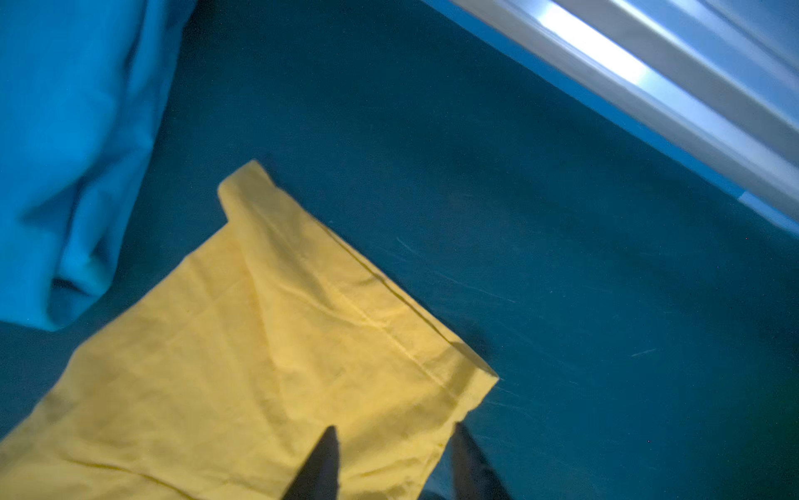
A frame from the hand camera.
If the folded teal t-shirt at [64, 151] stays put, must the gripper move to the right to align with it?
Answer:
no
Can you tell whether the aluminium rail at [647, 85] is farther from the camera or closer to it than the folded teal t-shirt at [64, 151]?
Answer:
farther
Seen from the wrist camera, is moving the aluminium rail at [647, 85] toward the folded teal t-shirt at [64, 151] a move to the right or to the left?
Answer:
left
